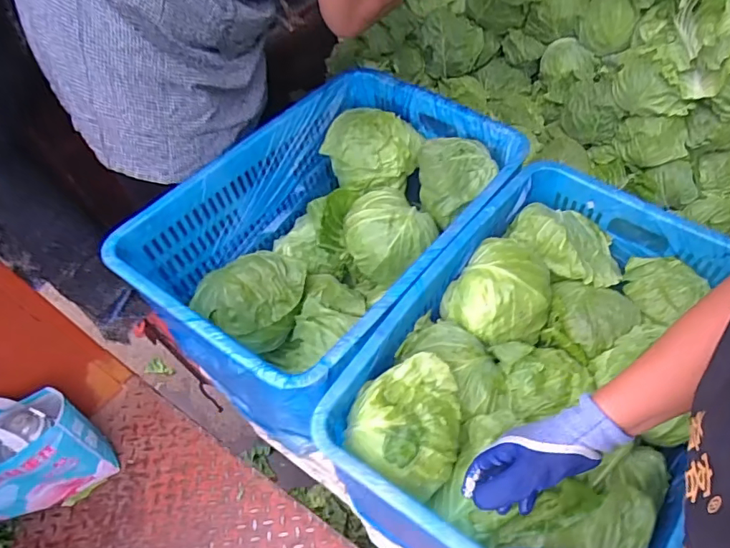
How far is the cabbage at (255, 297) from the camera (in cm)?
89.5
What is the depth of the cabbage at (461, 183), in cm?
87.8
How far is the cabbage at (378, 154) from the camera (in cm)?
95.2
